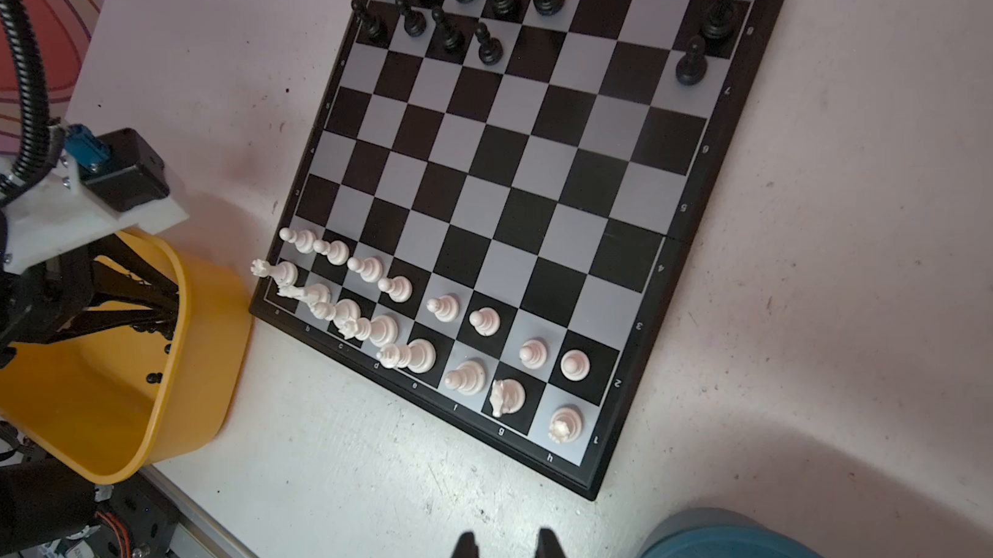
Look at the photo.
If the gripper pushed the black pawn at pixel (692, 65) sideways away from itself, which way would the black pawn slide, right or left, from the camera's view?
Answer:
right
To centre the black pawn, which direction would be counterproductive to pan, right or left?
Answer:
left
